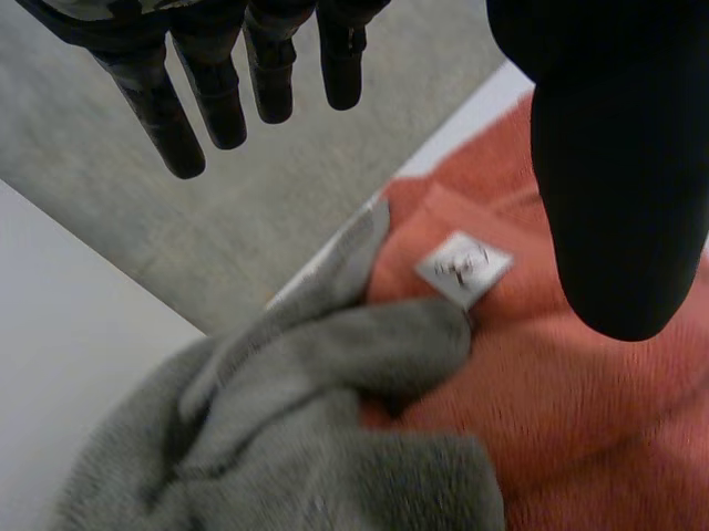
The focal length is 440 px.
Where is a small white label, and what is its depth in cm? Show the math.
Position in the image: (464, 267)
Opposite edges: (441, 292), (482, 242)
Size in pixels = sqrt((482 - 441)**2 + (292 - 242)**2) = 65 px
Actual size ~ 3.4 cm
Depth = focal length * actual size / size in pixels = 440 * 3.4 / 65 = 23.0 cm
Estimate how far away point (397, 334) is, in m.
0.213
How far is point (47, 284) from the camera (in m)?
0.356
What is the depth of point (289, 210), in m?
0.528
